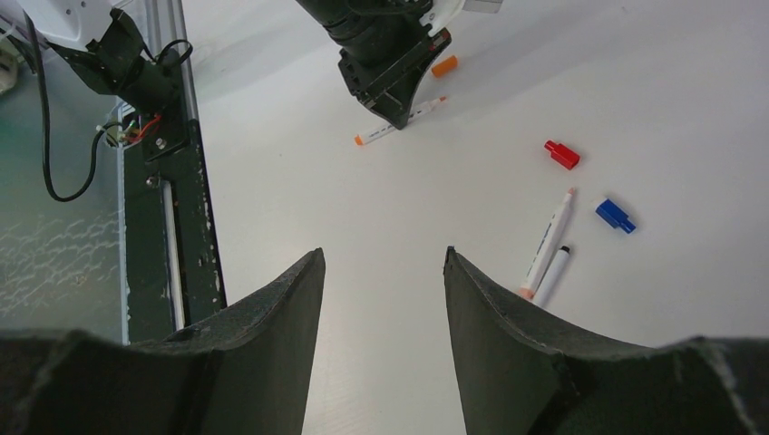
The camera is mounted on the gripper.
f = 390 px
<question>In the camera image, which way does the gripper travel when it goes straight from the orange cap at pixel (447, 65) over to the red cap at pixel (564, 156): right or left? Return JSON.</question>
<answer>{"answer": "right"}</answer>
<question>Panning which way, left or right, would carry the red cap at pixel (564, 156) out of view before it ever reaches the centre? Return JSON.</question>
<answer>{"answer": "left"}</answer>
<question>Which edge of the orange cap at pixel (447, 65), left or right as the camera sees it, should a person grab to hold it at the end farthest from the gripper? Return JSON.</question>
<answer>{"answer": "right"}</answer>
